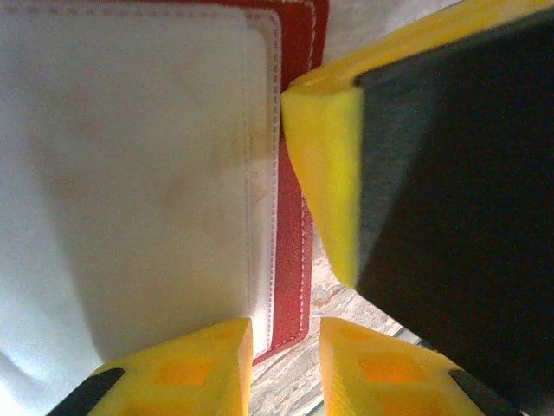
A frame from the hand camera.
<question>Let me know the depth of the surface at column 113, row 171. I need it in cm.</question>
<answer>I'd say 5.7 cm.</answer>
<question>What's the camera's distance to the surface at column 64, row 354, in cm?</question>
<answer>It's 6.6 cm away.</answer>
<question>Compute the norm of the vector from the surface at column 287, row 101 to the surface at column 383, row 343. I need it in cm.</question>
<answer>About 5.5 cm, straight-line.</answer>
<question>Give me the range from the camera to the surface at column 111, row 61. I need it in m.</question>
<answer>It's roughly 0.051 m from the lens.</answer>
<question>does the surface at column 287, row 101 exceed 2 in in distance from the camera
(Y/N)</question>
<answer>Y</answer>
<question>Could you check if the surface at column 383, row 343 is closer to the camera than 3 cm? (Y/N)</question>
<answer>N</answer>
